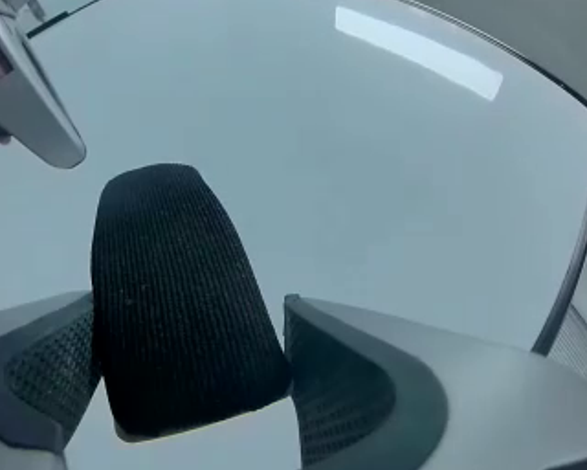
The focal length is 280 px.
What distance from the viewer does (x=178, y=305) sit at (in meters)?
0.091

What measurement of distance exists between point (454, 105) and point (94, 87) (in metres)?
0.542

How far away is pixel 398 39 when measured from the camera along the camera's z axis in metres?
0.390

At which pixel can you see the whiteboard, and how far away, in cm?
(380, 164), 29.6 cm

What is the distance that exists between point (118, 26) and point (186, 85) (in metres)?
0.335

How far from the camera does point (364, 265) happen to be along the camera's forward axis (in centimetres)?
25.6

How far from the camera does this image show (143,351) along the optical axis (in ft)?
0.268

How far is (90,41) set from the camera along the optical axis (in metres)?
0.385

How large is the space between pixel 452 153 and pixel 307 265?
0.208m

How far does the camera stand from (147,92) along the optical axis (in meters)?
0.324

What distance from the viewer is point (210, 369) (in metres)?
0.086

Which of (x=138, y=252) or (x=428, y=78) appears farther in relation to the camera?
(x=428, y=78)

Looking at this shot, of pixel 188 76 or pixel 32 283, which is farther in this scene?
pixel 188 76

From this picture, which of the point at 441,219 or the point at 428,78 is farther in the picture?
the point at 428,78

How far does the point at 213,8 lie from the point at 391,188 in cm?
49.6

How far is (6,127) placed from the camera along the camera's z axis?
0.258 ft

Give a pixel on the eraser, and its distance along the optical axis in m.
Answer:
(182, 300), 0.092 m

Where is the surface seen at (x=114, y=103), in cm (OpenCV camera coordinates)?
(-25.6, -18.5, 31.4)

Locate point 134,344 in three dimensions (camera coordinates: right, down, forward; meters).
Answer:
(-0.048, 0.038, 0.082)
